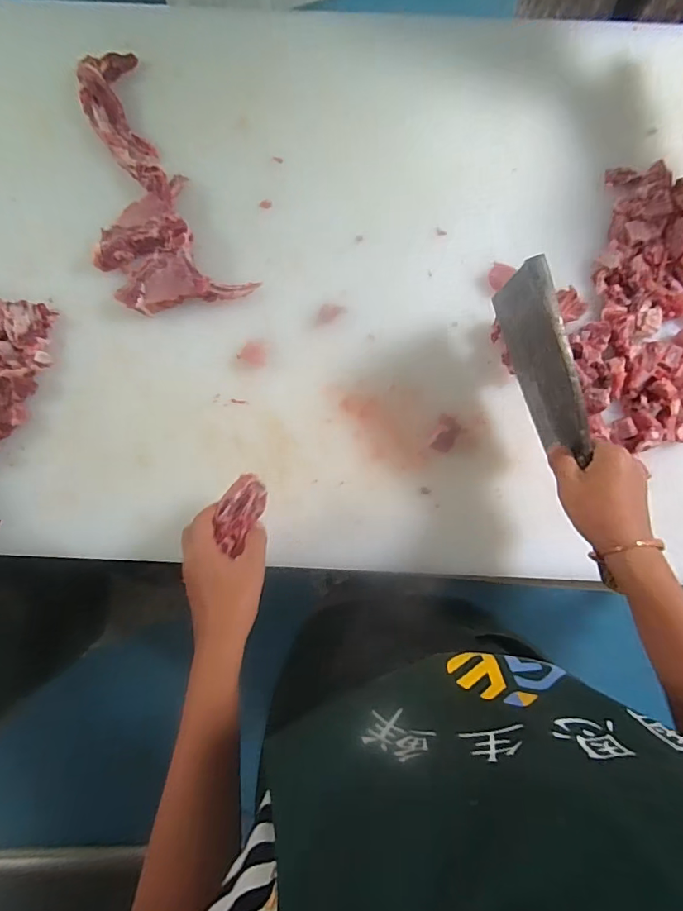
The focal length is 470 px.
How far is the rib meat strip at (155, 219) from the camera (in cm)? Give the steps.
Endpoints: (81, 59), (211, 302)
Actual size ≈ 36.6 cm
Size in pixels = √((211 − 81)² + (302 − 59)²) = 276 px
Depth = focal length × actual size / size in pixels = 470 × 36.6 / 276 = 62.3 cm
